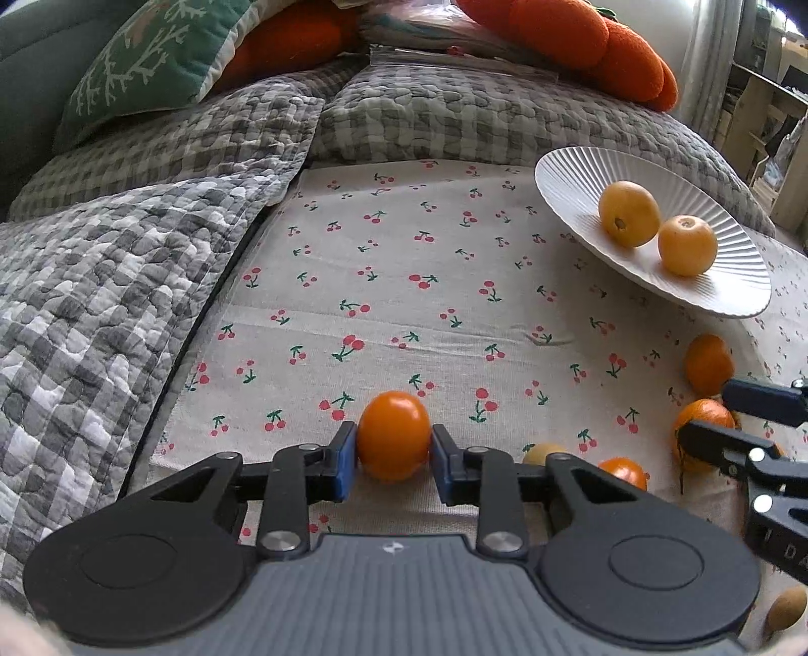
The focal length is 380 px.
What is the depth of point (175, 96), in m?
0.272
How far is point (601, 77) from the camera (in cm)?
33.3
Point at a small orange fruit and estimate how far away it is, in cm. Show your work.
Pixel: (394, 433)
Endpoints: (393, 391), (393, 481)
Apparent span = 481 - 391 = 90 px
Physical span ~ 3.5 cm
Distance from the camera = focal length * physical span / apparent span = 380 * 3.5 / 90 = 14.8 cm
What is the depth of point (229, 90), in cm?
33.6
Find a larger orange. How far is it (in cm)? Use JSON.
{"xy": [711, 411], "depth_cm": 13.2}
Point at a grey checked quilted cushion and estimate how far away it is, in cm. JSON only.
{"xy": [394, 112], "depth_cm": 30.0}
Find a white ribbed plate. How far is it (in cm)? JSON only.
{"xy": [573, 176], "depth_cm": 26.2}
